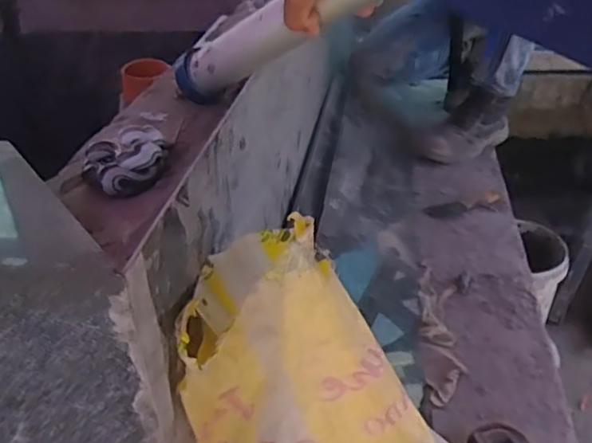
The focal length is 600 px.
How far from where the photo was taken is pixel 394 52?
5.028 ft

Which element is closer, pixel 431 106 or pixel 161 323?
pixel 161 323

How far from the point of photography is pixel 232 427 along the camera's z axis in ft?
1.88

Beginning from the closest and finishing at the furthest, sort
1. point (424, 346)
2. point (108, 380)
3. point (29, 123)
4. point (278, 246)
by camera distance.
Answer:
1. point (108, 380)
2. point (278, 246)
3. point (424, 346)
4. point (29, 123)

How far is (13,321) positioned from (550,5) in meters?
0.41

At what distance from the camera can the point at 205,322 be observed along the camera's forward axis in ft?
1.74

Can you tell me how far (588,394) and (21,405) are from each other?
1658 millimetres

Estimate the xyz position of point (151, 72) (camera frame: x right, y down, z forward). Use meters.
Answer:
(-0.248, -0.256, 1.033)

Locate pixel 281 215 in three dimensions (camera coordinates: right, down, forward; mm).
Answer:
(-23, -9, 928)

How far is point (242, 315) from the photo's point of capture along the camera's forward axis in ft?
1.76

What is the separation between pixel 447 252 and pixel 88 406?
77.1 cm

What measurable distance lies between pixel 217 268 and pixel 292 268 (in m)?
0.14

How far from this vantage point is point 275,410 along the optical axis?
521 millimetres

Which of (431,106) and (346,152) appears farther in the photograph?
(431,106)

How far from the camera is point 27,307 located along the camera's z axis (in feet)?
1.39

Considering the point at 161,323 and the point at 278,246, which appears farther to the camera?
the point at 278,246

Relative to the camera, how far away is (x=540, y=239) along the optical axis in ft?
6.12

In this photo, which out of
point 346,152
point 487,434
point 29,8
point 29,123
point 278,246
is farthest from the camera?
point 29,8

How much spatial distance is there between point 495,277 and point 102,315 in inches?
30.65

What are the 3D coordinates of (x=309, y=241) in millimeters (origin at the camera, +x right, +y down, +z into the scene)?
(11, 15, 454)

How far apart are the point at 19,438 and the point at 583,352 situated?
178.7 centimetres

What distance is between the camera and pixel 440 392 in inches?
32.18

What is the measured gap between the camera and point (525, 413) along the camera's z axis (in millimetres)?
790
